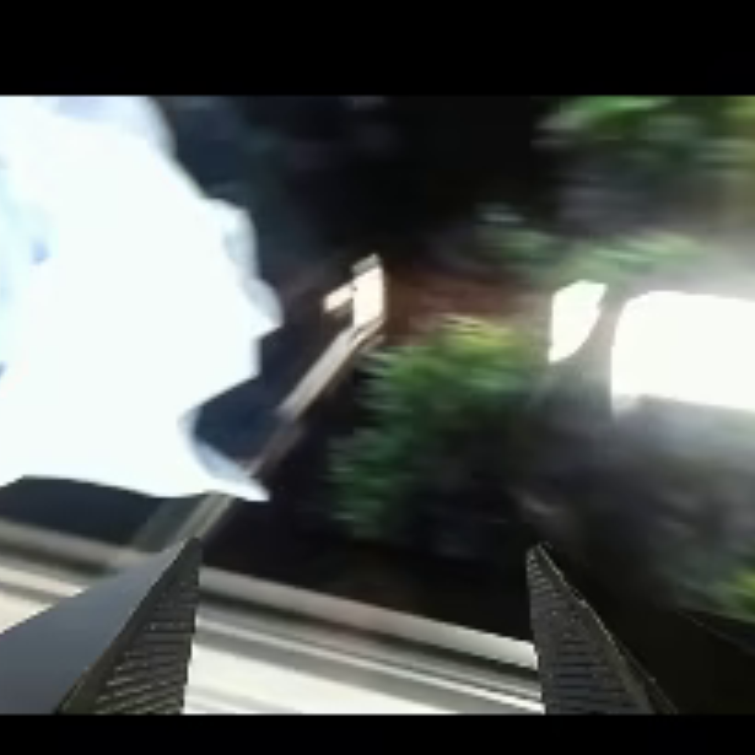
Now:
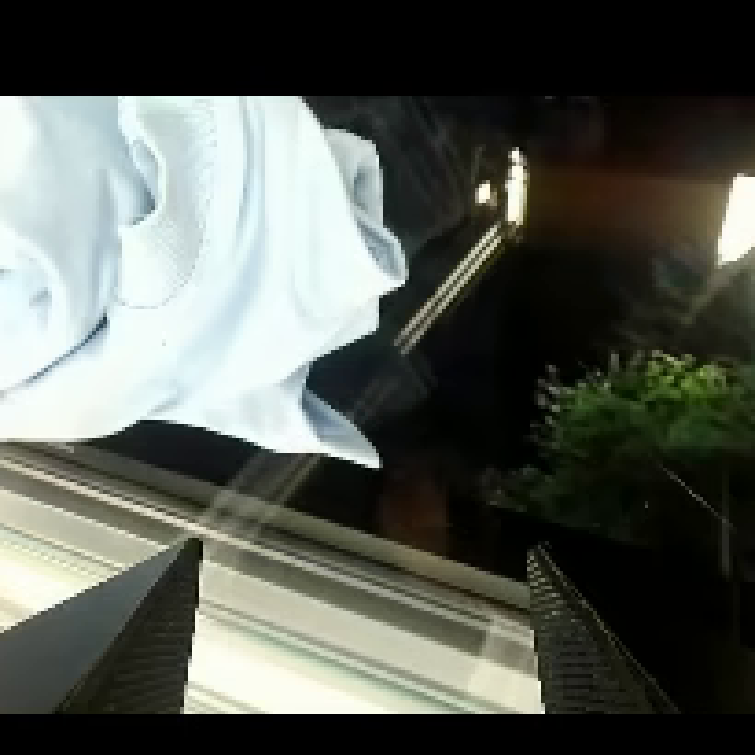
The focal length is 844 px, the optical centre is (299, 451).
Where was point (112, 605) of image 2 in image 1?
on the gripper
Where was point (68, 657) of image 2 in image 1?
on the gripper
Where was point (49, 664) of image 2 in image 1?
on the gripper
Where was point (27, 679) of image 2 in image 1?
on the gripper
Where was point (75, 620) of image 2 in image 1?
on the gripper
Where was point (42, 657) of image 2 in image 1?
on the gripper
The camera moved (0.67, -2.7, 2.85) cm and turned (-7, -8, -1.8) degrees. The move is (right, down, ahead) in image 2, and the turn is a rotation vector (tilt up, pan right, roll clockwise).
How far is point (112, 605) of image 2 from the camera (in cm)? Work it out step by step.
In image 1: it moves with the camera, so can't triangulate
Estimated depth ≈ 13.9 cm
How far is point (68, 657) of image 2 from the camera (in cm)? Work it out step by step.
In image 1: it moves with the camera, so can't triangulate
Estimated depth ≈ 12.3 cm
